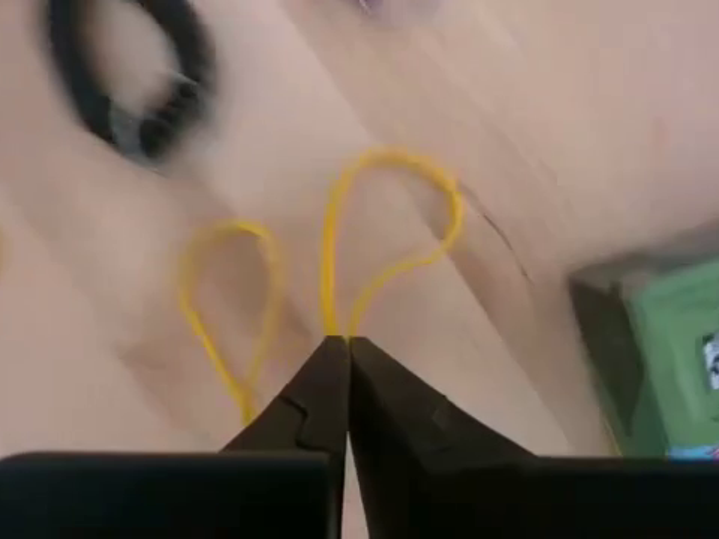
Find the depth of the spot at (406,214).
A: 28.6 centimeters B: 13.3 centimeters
B
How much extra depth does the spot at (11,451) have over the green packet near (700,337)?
2.1 centimeters
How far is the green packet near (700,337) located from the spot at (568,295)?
3.2 centimeters
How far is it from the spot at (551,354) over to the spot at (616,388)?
1.7 centimeters
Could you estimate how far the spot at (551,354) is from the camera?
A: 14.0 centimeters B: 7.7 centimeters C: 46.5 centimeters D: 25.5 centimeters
A
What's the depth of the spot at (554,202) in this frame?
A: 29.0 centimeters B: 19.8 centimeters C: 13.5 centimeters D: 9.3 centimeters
C
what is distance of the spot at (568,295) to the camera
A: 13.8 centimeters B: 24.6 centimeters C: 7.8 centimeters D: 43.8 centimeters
A
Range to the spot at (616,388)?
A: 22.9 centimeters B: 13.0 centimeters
B
